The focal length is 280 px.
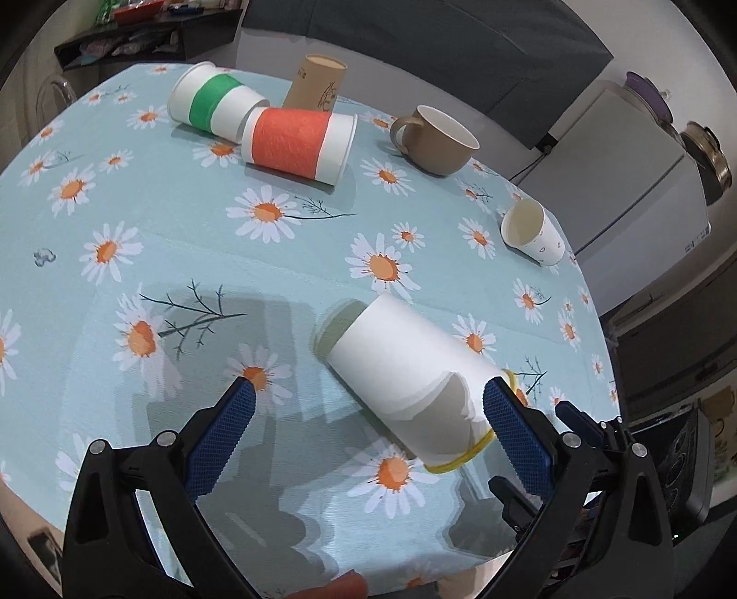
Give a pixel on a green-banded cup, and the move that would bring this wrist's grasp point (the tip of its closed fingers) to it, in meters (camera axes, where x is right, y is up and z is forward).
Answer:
[212,106], offset (-0.140, 0.210, 0.053)

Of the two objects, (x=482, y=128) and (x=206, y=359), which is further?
(x=482, y=128)

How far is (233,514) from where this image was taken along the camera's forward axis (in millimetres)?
105

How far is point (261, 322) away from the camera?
0.543 feet

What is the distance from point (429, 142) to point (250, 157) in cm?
21.0

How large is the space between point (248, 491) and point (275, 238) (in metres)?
0.169

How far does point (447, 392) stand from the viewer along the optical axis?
0.132m

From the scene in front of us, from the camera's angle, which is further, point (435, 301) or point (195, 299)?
point (435, 301)

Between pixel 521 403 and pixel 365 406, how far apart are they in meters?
0.104

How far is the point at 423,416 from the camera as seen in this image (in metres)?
0.134

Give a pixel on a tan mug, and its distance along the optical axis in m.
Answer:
(438, 143), 0.296 m

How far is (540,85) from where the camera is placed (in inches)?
24.75

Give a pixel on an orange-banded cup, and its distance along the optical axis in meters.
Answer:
[300, 141], 0.194 meters

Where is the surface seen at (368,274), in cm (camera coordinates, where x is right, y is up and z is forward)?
(0.1, 2.0, 21.9)

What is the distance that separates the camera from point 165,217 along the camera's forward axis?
165 mm

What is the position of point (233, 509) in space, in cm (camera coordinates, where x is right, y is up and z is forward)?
(-7.0, -11.0, 10.6)

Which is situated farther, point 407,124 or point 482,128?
point 482,128

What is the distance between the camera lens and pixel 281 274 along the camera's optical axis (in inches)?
7.37

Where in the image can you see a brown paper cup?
(318, 85)

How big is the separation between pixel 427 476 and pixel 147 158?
1.142 ft

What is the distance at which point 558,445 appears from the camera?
0.202ft
